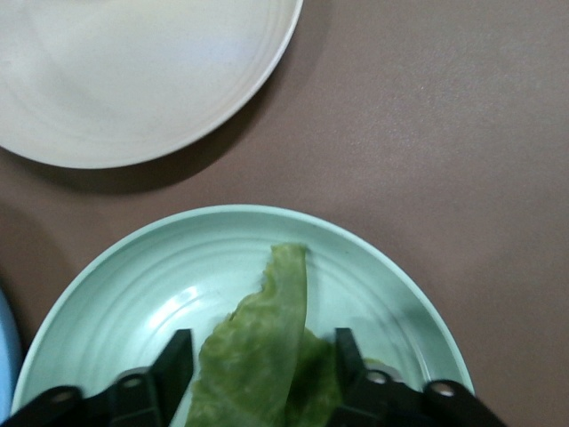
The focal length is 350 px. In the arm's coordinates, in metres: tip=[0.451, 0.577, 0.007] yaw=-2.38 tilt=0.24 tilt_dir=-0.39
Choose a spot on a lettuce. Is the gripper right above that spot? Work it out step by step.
Lettuce: at (258, 351)
Where the gripper would land: (264, 340)
Gap right in the image ~ 0.001 m
Gap up in the image ~ 0.001 m
Image right, in the arm's axes = (cos(yaw), sin(yaw)) = (cos(-2.38), sin(-2.38)) = (-0.724, -0.690)
Image up, in the arm's axes = (-sin(yaw), cos(yaw)) = (0.690, -0.724)
Move = gap right * image right + gap up * image up = 0.001 * (-0.724, -0.690) + 0.001 * (0.690, -0.724) = (0.000, -0.001) m
Target = tip + move = (0.451, 0.577) + (0.000, -0.001) = (0.451, 0.576) m
Length of the move = sqrt(0.000**2 + (-0.001)**2) = 0.001 m
Lined up (within 0.02 m)? 0.001 < 0.02, so yes
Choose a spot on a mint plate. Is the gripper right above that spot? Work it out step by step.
Mint plate: at (142, 285)
Where the gripper would land: (264, 340)
Gap right in the image ~ -0.052 m
Gap up in the image ~ 0.028 m
Image right, in the arm's axes = (cos(yaw), sin(yaw)) = (cos(-2.38), sin(-2.38)) = (-0.724, -0.690)
Image up, in the arm's axes = (-sin(yaw), cos(yaw)) = (0.690, -0.724)
Move = gap right * image right + gap up * image up = -0.052 * (-0.724, -0.690) + 0.028 * (0.690, -0.724) = (0.057, 0.016) m
Target = tip + move = (0.451, 0.577) + (0.057, 0.016) = (0.508, 0.593) m
Length of the move = sqrt(0.057**2 + 0.016**2) = 0.059 m
Lined up (within 0.02 m)? 0.059 >= 0.02, so no
